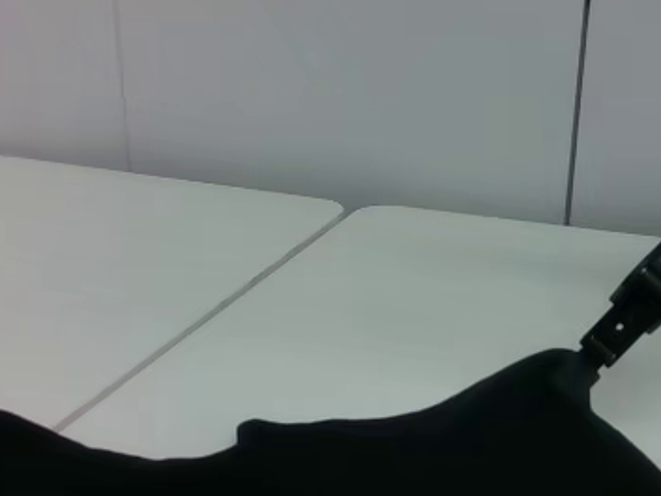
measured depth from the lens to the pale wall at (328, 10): 85.2 centimeters
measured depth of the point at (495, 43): 81.6 centimeters
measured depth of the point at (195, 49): 90.2 centimeters
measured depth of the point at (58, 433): 53.1 centimeters
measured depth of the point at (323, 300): 69.8 centimeters
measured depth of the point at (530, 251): 77.7 centimeters
